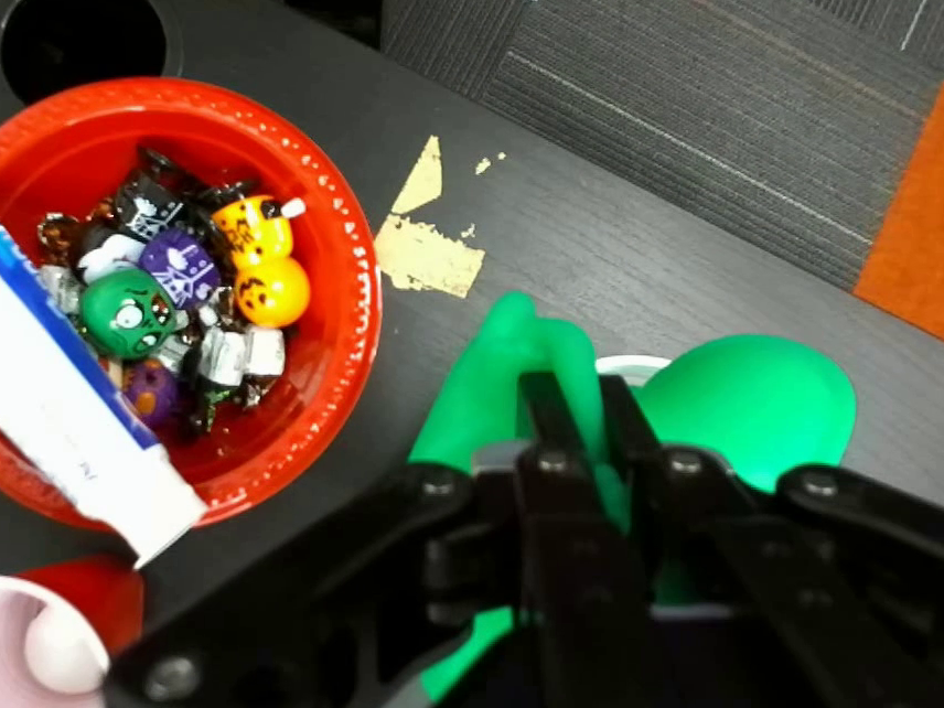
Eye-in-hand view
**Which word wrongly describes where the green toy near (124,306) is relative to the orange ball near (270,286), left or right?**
Right.

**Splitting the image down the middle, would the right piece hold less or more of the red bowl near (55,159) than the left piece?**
Less.

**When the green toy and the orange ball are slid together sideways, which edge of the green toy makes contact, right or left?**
Right.

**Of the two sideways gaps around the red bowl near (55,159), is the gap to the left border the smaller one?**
Yes.

